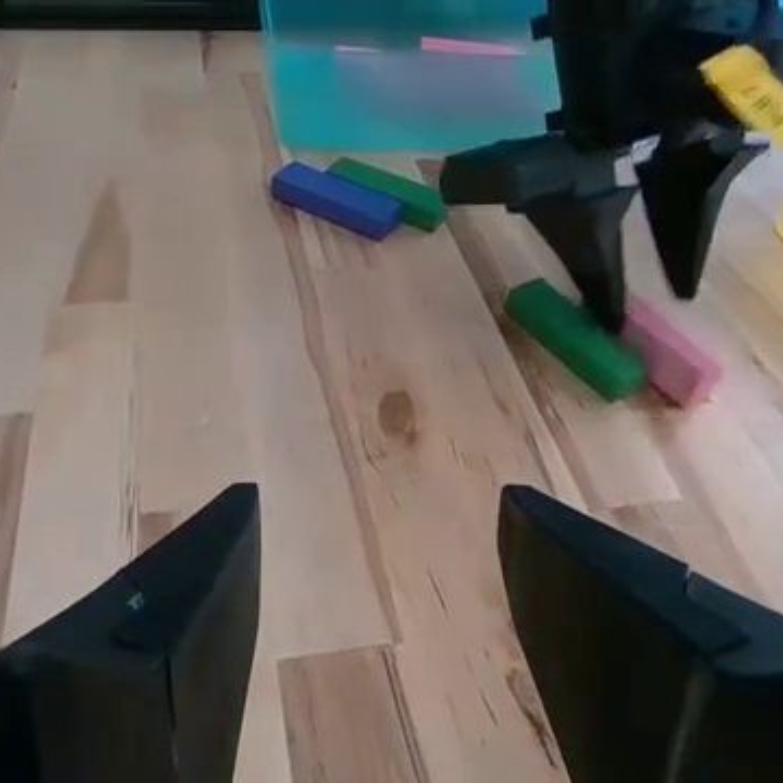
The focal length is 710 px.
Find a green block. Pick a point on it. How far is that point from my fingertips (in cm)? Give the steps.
Where the fingertips would meet: at (399, 512), depth ≈ 10.9 cm
Green block: at (557, 322), depth ≈ 34.4 cm
Ahead = object depth - fingertip depth = 34.4 - 10.9 = 23.5 cm
Right of the fingertips ≈ 10.0 cm
Down from the fingertips ≈ -5.2 cm
Distance = sqrt(ahead^2 + right^2 + down^2) = sqrt(23.5^2 + 10.0^2 + (-5.2)^2) = 26.1 cm
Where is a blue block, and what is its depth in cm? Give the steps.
Position in the image: (314, 192)
Edges: (274, 174), (397, 224)
Size in pixels = sqrt((397 - 274)^2 + (224 - 174)^2) = 133 px
Real size ≈ 7.9 cm
Depth = focal length * real size / size in pixels = 710 * 7.9 / 133 = 42.2 cm
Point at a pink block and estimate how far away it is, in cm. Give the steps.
Position in the image: (681, 370)
Edges: (626, 324), (708, 393)
Size in pixels = sqrt((708 - 626)^2 + (393 - 324)^2) = 107 px
Real size ≈ 4.8 cm
Depth = focal length * real size / size in pixels = 710 * 4.8 / 107 = 31.9 cm
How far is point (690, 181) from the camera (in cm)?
33.4
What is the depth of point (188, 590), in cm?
7.0
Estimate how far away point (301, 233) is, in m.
0.402
